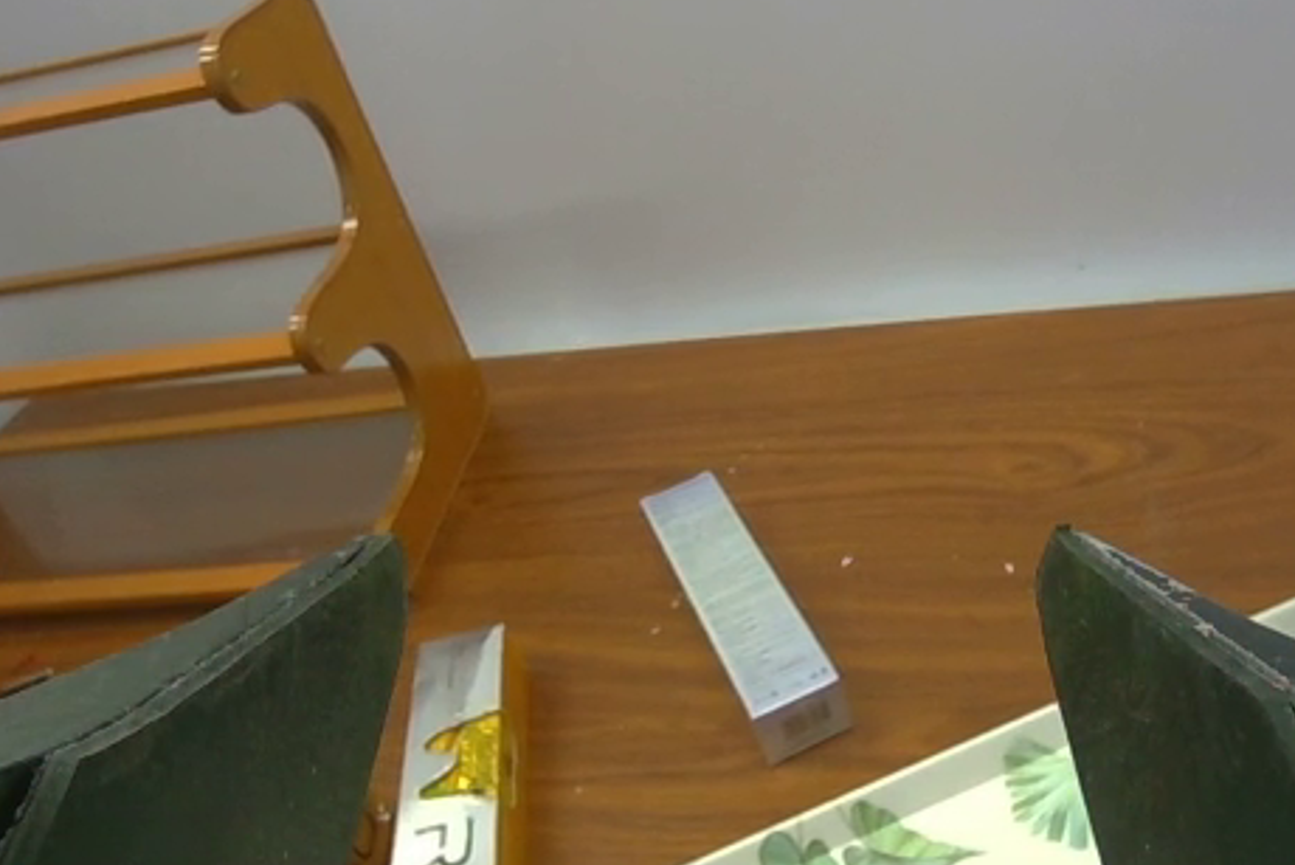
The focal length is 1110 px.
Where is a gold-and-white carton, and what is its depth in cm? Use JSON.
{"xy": [449, 835], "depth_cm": 47.0}
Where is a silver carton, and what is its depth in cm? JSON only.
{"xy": [744, 612], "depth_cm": 53.3}
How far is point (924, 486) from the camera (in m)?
0.63
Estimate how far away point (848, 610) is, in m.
0.57
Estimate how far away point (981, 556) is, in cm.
57.8
